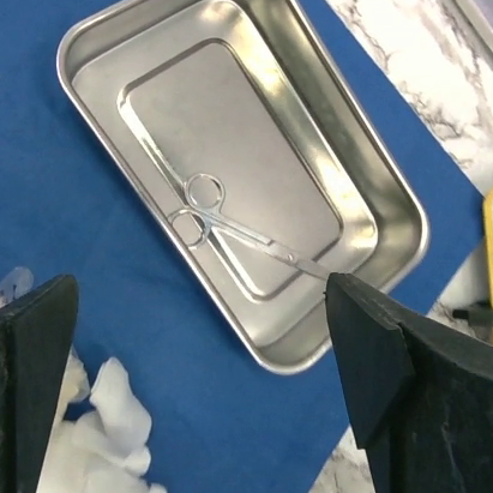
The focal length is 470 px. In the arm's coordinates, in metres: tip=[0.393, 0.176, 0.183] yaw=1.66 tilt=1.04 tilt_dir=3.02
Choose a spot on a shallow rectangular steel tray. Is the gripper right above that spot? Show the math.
Shallow rectangular steel tray: pixel (205, 83)
Spot straight below the gripper: (122, 282)
Offset right in the picture ≈ 0.053 m
Offset up in the picture ≈ 0.136 m
Picture right, in the arm's axes = (cos(yaw), sin(yaw)) = (cos(1.66), sin(1.66)) = (-0.089, 0.996)
Picture up, in the arm's axes = (-sin(yaw), cos(yaw)) = (-0.996, -0.089)
Move = offset right × picture right + offset up × picture up = 0.053 × (-0.089, 0.996) + 0.136 × (-0.996, -0.089) = (-0.140, 0.041) m
Target = tip + move = (0.393, 0.176) + (-0.140, 0.041) = (0.253, 0.217) m
Distance to move = √((-0.140)² + 0.041²) = 0.146 m
Lined up (within 0.02 m)? 0.146 ≥ 0.02, so no
